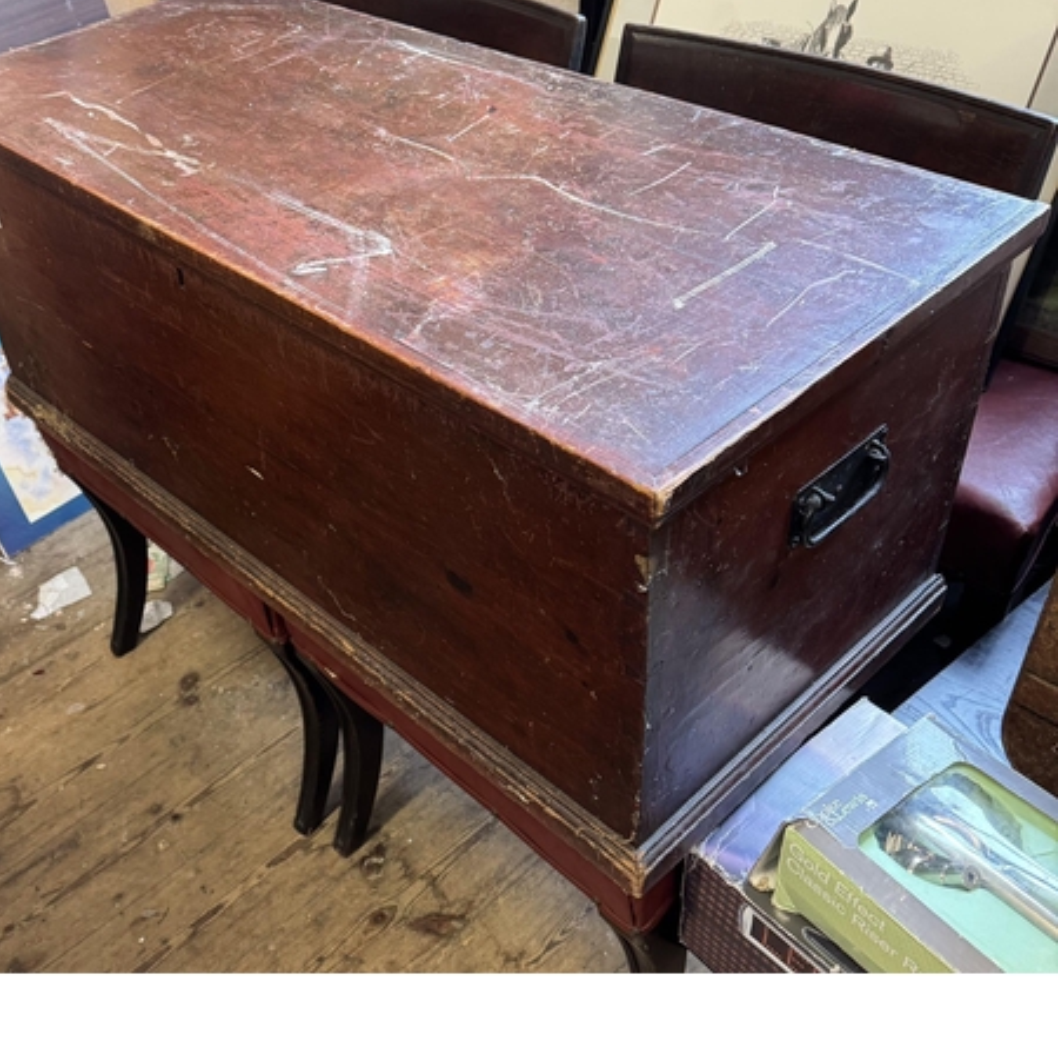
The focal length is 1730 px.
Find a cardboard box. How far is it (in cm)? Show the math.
Location: (748, 835)
Edge pixels: (718, 969), (861, 701)
Span in the image = sqrt((861 - 718)**2 + (969 - 701)**2) = 304 px
True span ~ 23.6 cm
Distance = focal length * true span / span in the image = 1730 * 23.6 / 304 = 134.3 cm
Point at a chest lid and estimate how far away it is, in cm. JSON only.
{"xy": [485, 217], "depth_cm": 133.0}
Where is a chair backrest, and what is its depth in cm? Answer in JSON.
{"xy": [454, 10], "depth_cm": 185.6}
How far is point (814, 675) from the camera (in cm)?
138.8
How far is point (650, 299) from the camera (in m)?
1.231
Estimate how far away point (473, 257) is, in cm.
128.8
